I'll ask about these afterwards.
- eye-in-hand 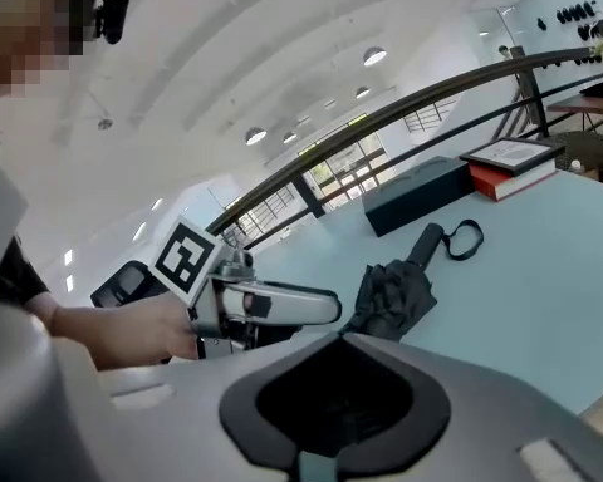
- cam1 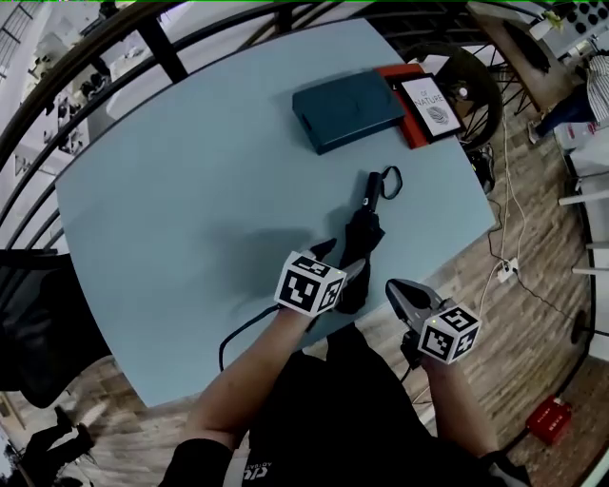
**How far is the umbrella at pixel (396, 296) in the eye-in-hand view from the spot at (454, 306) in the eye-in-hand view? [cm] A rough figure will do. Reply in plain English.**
I'd say 8 cm.

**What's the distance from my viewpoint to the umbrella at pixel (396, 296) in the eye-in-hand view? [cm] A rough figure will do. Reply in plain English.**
It's 17 cm away.

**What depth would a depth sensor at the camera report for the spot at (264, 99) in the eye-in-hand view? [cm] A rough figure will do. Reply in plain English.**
I'd say 456 cm.

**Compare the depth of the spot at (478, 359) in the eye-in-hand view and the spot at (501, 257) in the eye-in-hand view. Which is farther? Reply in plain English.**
The spot at (501, 257) in the eye-in-hand view lies farther out.

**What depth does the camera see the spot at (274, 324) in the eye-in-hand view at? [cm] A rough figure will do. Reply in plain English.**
The depth is 16 cm.

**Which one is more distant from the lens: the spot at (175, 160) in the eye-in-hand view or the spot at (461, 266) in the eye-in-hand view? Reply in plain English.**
I think the spot at (175, 160) in the eye-in-hand view.

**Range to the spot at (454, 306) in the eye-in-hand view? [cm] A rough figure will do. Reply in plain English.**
It's roughly 17 cm from the lens.

